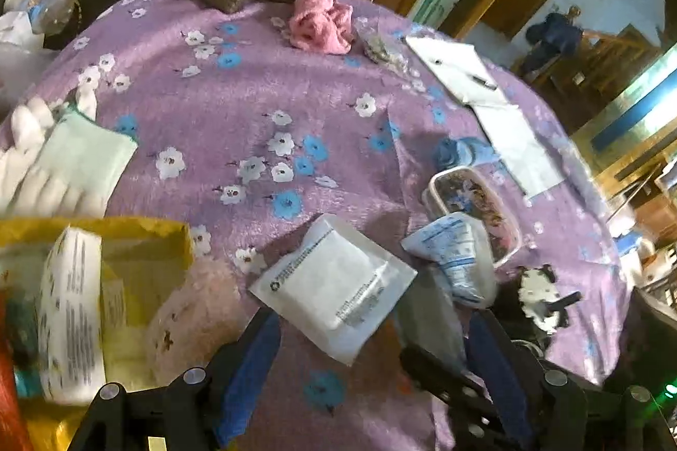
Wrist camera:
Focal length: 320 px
Question: Given the white packet at pixel <336, 288> and the pink plush at pixel <321, 22>, return the one closer to the camera.
Answer: The white packet

Question: What does the white packet at pixel <336, 288> measure across in meters?
Answer: Approximately 0.072 meters

